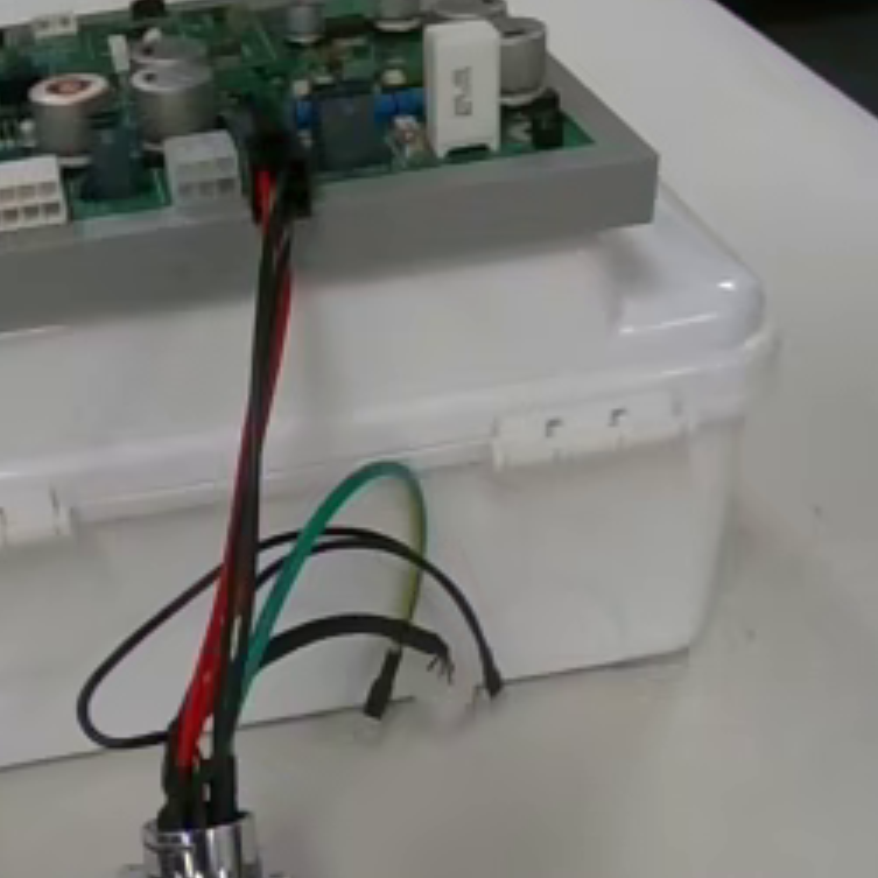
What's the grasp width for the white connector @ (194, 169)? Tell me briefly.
Just about 15 millimetres.
